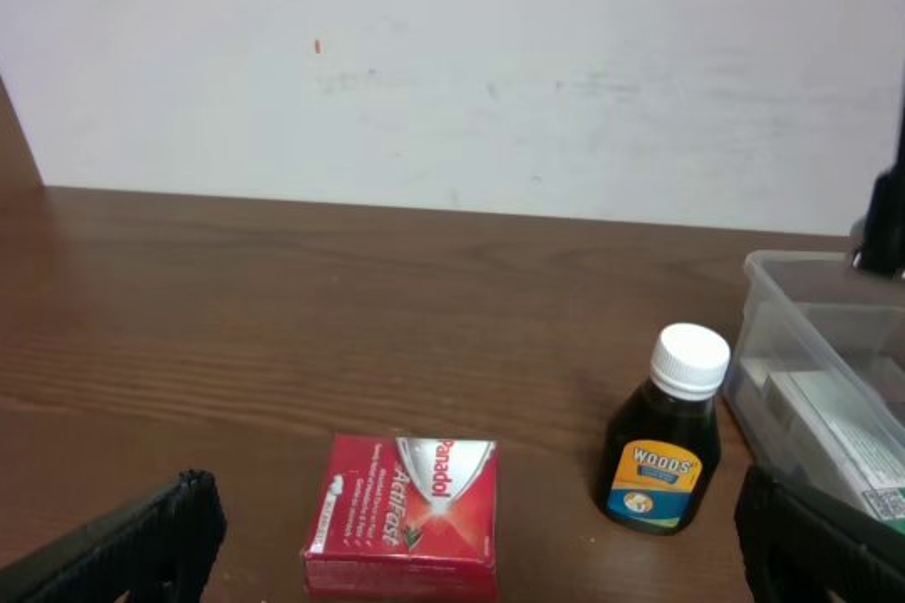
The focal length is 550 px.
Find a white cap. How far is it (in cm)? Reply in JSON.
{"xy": [691, 354], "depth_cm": 22.9}
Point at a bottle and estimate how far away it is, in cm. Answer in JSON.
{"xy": [661, 441], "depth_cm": 24.6}
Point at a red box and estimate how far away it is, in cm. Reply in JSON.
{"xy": [401, 543], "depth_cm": 23.8}
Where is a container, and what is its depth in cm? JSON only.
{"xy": [852, 342], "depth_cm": 35.9}
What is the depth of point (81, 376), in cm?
36.9
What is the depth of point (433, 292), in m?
0.474
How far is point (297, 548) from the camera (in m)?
0.267
